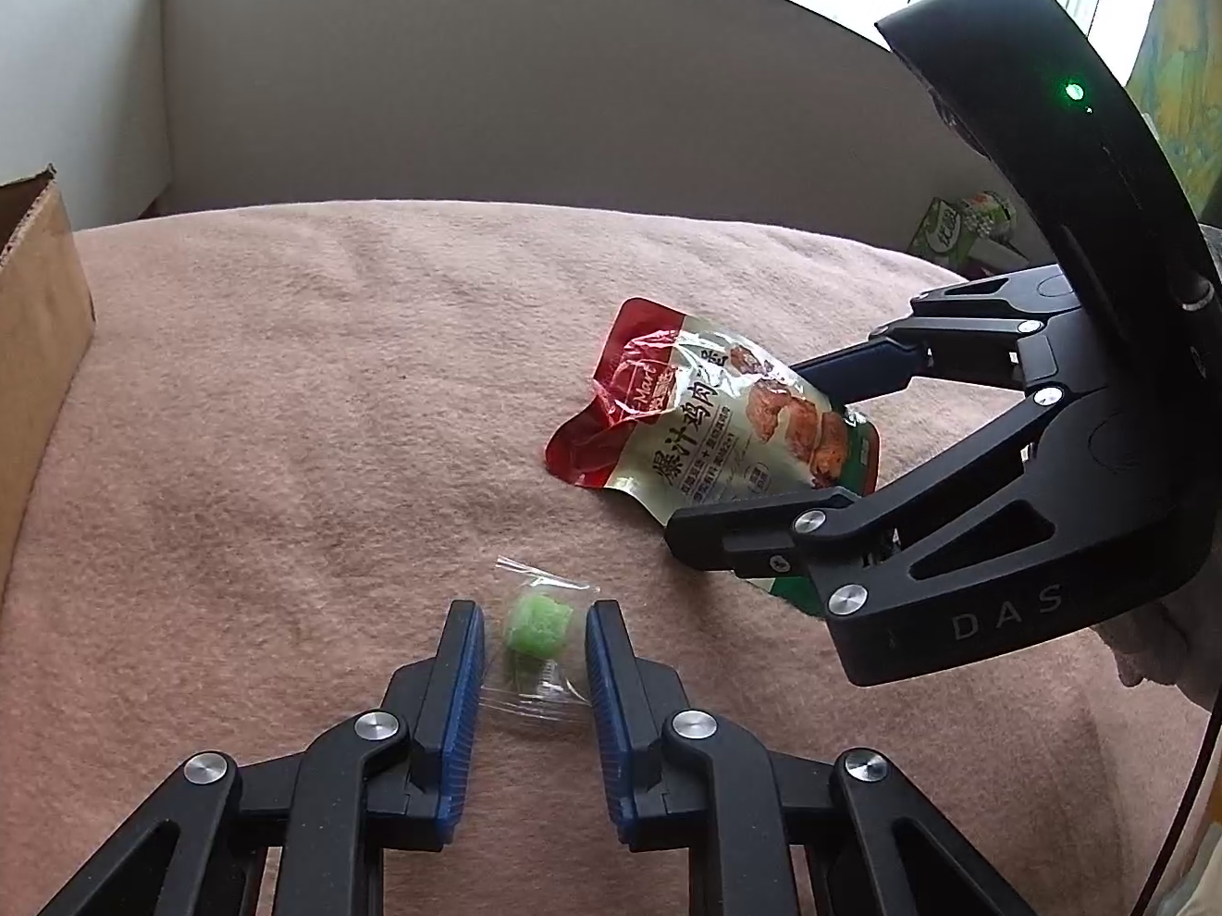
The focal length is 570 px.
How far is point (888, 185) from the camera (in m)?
0.67
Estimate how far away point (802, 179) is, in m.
0.66
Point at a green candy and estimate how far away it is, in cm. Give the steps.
Position in the image: (537, 623)
Opposite edges: (508, 616), (566, 635)
Span in the image = √((566 − 508)² + (635 − 616)²) = 61 px
Real span ≈ 1.4 cm
Distance from the camera = focal length × real span / span in the image = 570 × 1.4 / 61 = 13.1 cm
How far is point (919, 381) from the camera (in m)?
0.23
